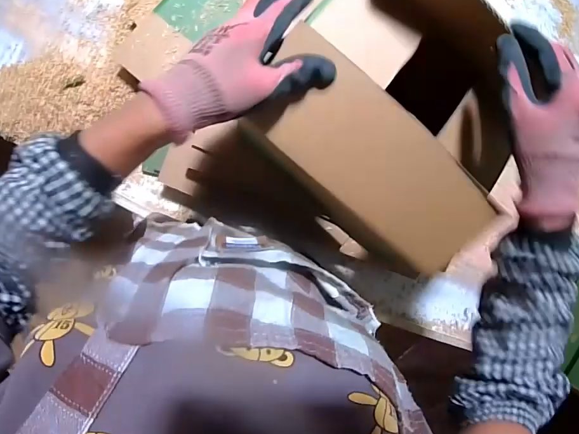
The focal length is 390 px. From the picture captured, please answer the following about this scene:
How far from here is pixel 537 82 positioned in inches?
9.24

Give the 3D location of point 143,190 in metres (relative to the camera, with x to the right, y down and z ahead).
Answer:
(-0.224, -0.036, 0.567)

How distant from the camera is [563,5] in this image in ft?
2.049

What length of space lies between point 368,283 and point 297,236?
16.6 centimetres

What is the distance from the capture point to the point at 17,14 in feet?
1.589

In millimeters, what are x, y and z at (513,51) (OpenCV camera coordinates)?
(173, -119, 241)

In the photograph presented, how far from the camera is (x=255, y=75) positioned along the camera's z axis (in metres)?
0.266

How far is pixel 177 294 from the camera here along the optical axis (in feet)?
0.692

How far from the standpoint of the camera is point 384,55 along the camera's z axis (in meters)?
0.312

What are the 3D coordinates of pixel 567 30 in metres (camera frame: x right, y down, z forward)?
(0.632, -0.383, 0.629)

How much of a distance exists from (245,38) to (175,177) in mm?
302

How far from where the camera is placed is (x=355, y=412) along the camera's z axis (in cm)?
19.0

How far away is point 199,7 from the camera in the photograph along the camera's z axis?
478 mm

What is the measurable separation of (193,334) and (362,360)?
0.098 metres

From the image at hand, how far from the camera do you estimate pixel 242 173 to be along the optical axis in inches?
20.21

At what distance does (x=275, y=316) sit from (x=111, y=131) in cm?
17.0
